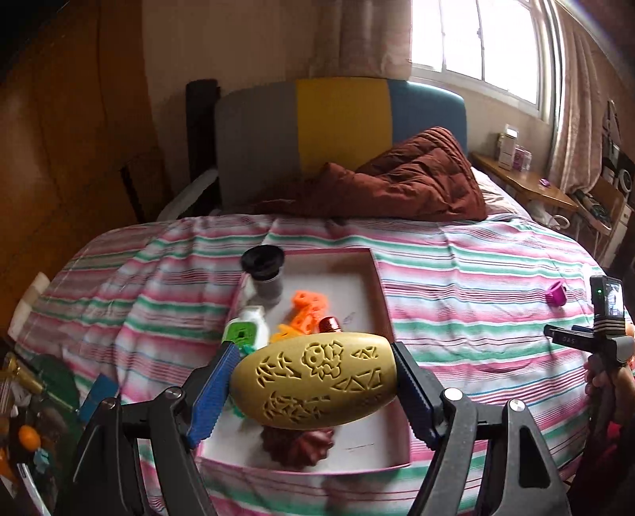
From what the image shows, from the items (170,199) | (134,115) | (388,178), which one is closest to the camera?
(388,178)

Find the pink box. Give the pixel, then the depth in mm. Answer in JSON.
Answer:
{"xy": [380, 294], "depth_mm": 305}

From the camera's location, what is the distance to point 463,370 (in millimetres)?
233

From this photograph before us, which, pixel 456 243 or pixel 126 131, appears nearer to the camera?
pixel 456 243

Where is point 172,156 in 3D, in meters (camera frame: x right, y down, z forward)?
(-0.849, -0.728, 1.170)

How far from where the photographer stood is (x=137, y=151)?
927mm

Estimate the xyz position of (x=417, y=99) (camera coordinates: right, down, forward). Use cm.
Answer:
(43.8, -74.0, 74.9)

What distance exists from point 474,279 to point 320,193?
325mm

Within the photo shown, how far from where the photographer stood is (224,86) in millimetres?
912

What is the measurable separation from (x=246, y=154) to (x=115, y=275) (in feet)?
2.469

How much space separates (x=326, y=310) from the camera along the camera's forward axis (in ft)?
1.034

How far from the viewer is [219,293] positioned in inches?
14.10

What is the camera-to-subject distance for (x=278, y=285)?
318 mm

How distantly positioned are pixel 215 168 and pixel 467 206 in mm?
1006

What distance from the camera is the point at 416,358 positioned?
0.839 ft

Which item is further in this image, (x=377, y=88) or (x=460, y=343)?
(x=377, y=88)

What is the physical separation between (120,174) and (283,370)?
1.306 metres

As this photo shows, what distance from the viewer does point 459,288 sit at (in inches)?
13.31
